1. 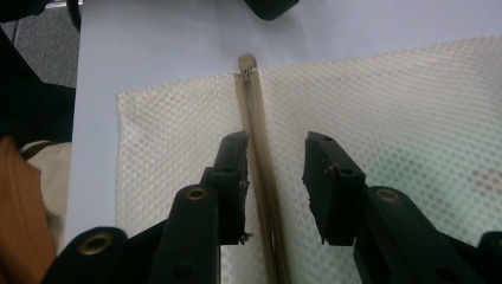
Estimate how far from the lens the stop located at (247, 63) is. About 17.5cm.
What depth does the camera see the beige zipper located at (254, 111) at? About 15.8cm.
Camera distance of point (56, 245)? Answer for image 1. About 19.8cm.
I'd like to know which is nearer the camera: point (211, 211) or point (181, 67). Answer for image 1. Point (211, 211).
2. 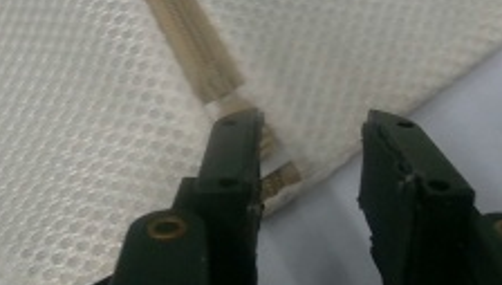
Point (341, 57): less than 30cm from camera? Yes.
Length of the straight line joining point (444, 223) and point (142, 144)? About 8.1cm.
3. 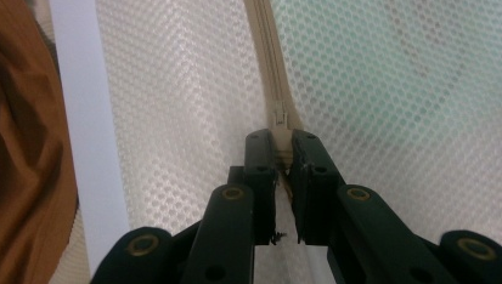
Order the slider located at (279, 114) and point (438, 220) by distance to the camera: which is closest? The slider located at (279, 114).
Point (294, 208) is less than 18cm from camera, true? Yes.
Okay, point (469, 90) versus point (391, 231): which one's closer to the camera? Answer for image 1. Point (391, 231).
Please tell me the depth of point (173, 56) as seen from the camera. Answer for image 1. About 17.9cm.
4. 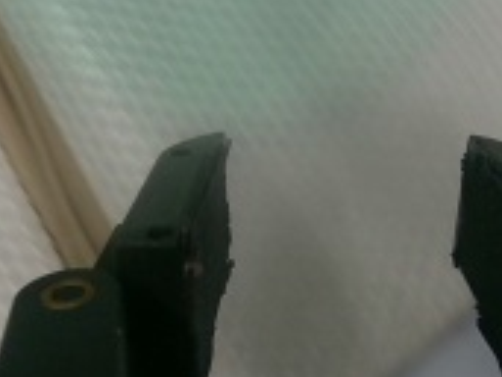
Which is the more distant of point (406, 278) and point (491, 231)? Point (406, 278).
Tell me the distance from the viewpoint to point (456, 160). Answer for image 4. About 15.4cm.
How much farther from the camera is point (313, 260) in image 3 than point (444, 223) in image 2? 3.2cm.
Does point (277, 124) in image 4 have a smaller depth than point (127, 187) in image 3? No.
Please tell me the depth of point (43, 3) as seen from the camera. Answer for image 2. About 16.1cm.
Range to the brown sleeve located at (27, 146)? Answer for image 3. About 19.5cm.
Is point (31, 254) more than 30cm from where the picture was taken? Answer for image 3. No.
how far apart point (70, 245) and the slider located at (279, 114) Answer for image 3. About 18.6cm.
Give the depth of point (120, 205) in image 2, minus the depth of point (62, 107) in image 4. -2.8cm.
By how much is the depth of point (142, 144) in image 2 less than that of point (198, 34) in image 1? 5.6cm.
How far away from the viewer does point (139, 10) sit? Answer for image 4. About 15.9cm.
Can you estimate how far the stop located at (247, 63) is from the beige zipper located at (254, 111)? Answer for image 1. About 4.0cm.
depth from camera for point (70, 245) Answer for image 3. About 19.0cm.
